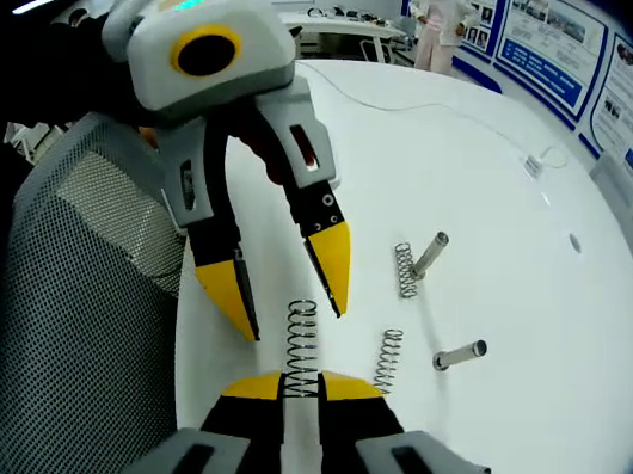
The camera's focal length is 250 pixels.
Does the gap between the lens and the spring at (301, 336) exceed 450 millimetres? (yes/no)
no
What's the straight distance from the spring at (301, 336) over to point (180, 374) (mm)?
107
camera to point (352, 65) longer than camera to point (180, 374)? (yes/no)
yes
